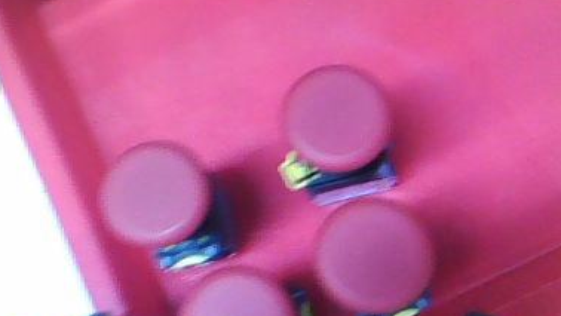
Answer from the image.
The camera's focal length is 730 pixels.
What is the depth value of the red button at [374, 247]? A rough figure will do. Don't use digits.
nine inches
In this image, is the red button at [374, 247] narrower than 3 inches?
yes
